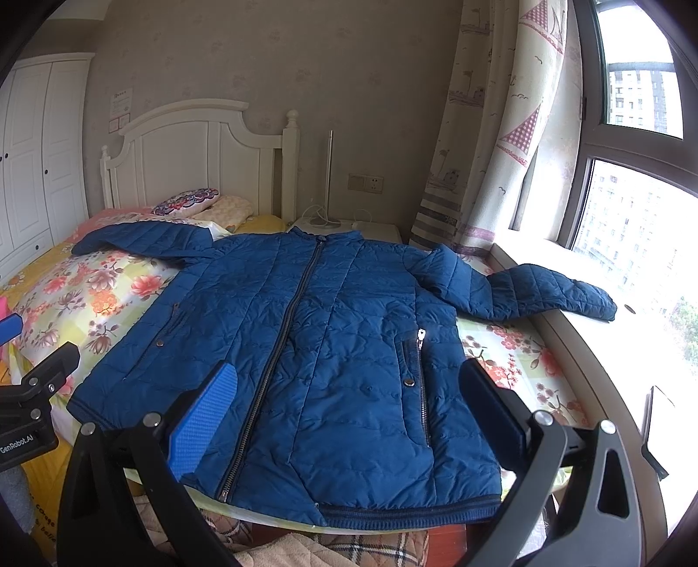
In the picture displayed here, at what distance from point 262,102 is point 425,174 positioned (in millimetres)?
907

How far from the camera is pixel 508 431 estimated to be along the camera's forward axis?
0.212 ft

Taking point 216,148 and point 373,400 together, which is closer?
point 373,400

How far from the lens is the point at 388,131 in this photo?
3.684 feet

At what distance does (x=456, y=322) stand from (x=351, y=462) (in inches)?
12.71

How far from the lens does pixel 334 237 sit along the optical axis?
0.651 m

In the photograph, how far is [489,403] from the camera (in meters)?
0.078

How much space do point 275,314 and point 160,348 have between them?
18.1 centimetres

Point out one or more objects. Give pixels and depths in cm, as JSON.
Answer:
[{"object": "blue quilted jacket", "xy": [314, 349], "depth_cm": 33.1}, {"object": "curtain", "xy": [493, 131], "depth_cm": 51.3}]

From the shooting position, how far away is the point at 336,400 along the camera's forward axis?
0.263 m

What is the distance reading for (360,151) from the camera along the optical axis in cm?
118.2

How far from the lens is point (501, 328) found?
0.438 meters

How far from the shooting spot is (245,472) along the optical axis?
184 mm

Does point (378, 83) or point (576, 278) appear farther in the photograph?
point (378, 83)

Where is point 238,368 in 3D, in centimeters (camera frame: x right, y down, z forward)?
(-13.1, 9.7, 29.5)

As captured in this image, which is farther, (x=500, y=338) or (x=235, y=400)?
(x=500, y=338)

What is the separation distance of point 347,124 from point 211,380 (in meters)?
1.312

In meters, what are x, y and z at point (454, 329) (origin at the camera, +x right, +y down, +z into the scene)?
(0.168, 0.066, 0.401)
